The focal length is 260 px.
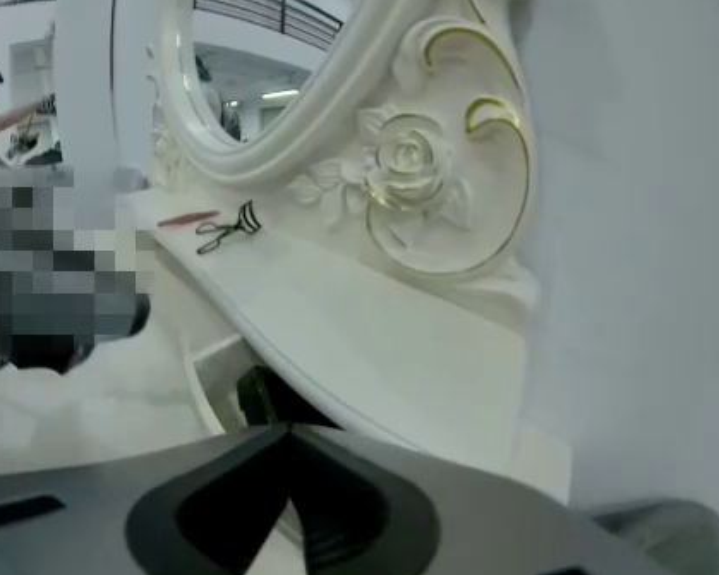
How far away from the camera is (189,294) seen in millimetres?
305

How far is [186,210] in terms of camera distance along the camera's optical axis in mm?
345

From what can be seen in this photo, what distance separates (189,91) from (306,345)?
50.1cm

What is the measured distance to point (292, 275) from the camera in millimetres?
215

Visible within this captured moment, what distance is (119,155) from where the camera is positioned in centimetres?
74.9

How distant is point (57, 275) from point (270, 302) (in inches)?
5.15

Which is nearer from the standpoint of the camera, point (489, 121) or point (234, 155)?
point (489, 121)

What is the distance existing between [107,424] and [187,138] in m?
0.416

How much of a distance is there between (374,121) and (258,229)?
17.6 centimetres

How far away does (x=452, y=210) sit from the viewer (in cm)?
18.7

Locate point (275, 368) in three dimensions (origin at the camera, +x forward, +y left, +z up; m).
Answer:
(0.138, 0.047, -0.046)

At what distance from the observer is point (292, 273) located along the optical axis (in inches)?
8.57

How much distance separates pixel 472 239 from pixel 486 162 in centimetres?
5.4

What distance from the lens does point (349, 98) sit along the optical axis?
0.613 feet

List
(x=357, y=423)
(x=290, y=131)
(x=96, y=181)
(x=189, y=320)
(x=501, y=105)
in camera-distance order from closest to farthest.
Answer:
(x=357, y=423) < (x=501, y=105) < (x=290, y=131) < (x=189, y=320) < (x=96, y=181)

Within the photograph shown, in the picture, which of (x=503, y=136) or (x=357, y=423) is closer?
(x=357, y=423)

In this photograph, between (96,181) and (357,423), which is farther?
(96,181)

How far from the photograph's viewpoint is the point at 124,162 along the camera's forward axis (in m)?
0.716

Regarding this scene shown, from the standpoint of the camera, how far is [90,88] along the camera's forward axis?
54.2cm

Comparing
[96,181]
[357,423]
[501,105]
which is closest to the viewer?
[357,423]

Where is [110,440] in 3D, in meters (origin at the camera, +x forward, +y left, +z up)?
(0.125, 0.189, -0.124)

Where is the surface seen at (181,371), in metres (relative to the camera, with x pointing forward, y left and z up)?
(0.203, 0.168, -0.082)

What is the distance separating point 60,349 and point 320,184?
9.80 inches
